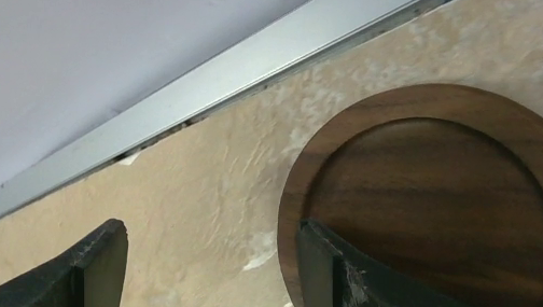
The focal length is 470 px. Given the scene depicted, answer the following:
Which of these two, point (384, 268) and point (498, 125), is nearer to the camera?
point (384, 268)

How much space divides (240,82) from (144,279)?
97 mm

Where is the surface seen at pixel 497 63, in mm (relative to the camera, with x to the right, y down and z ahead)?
(60, -24, 135)

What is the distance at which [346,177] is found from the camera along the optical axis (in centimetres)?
15.0

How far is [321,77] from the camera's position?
0.534 ft

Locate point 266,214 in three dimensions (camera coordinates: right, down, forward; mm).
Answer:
(-2, 22, 171)

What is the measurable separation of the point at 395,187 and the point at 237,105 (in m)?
0.07

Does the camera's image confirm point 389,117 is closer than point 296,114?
Yes

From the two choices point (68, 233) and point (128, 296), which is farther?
point (68, 233)

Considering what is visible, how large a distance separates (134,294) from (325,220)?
0.348 feet

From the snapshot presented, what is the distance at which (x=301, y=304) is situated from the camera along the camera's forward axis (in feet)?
0.51

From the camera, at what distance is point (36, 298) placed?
0.253 ft

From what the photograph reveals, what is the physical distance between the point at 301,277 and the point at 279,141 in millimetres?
50

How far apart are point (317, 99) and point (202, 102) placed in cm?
6.1

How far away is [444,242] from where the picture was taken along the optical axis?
0.13 meters

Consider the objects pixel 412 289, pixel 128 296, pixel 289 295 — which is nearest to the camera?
pixel 412 289

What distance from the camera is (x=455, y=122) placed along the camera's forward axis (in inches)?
5.26

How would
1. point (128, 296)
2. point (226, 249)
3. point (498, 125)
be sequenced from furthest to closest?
1. point (128, 296)
2. point (226, 249)
3. point (498, 125)

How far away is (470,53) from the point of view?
139 millimetres

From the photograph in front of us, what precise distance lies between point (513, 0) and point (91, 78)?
0.524 feet

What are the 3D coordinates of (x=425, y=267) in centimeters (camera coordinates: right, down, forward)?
(4.2, 3.2, 13.4)

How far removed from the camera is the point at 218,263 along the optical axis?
18.1cm

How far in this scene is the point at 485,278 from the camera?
0.13 metres
